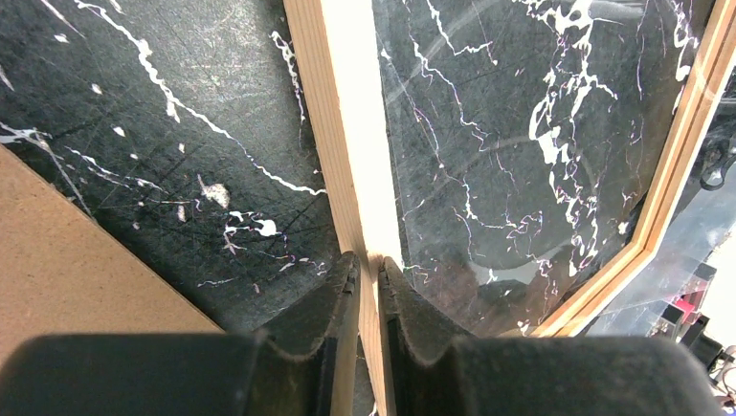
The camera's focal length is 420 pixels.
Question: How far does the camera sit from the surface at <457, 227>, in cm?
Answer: 20.7 cm

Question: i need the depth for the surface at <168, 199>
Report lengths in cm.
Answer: 11.3 cm

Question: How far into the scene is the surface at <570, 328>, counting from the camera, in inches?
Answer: 14.2 in

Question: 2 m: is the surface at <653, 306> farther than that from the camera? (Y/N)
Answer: N

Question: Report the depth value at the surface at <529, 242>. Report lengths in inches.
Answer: 10.5 in

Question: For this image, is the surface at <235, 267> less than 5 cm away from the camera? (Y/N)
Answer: N

